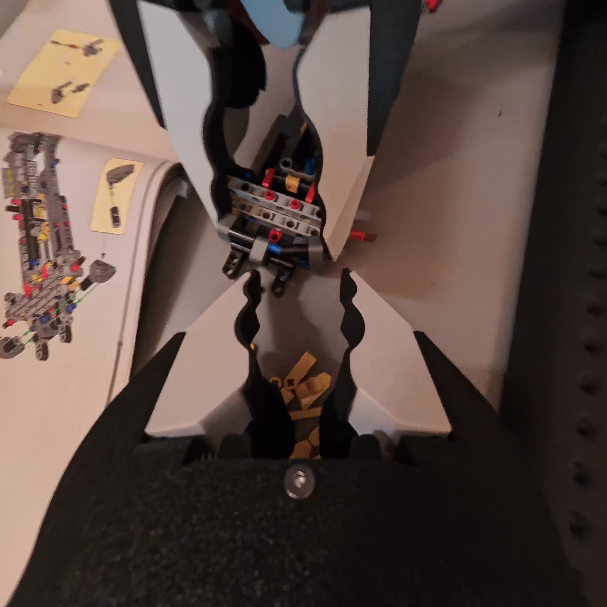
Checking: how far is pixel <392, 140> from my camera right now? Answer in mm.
190 millimeters
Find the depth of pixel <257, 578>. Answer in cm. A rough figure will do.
4 centimeters
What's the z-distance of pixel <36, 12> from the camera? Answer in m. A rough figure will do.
0.21 meters
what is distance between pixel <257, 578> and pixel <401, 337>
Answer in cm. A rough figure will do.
7 centimeters
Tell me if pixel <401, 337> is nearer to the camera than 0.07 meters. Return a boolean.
False
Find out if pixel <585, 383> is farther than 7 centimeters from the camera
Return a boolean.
True
